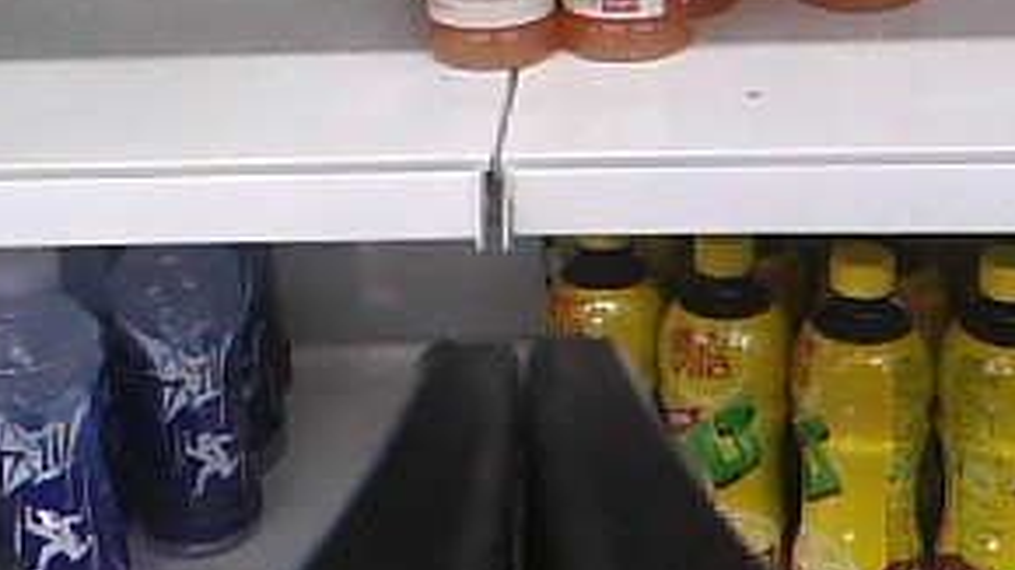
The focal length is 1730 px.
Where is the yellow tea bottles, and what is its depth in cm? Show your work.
Position in the image: (869, 435)
Endpoints: (794, 446), (927, 448)
Size in pixels = √((927 − 794)² + (448 − 446)²) = 133 px
Real size ≈ 6.3 cm
Depth = focal length × real size / size in pixels = 1730 × 6.3 / 133 = 81.9 cm
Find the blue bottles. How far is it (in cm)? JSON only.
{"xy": [29, 456], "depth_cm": 87.3}
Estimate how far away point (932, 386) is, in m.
0.836
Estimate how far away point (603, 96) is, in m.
0.792
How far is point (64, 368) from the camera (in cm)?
86.8
